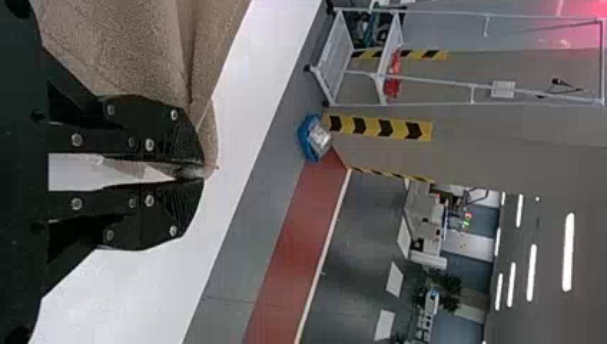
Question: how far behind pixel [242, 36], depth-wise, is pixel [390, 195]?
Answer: 4.79 m

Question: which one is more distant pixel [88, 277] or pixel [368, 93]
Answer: Pixel [368, 93]

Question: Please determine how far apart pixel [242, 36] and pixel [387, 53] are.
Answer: 1.83 m

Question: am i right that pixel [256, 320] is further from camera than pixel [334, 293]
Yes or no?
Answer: No

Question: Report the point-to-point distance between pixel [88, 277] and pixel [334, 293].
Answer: 3.49 m

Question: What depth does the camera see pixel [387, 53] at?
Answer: 1.99 m

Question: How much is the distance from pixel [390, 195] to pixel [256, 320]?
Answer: 3.48 m

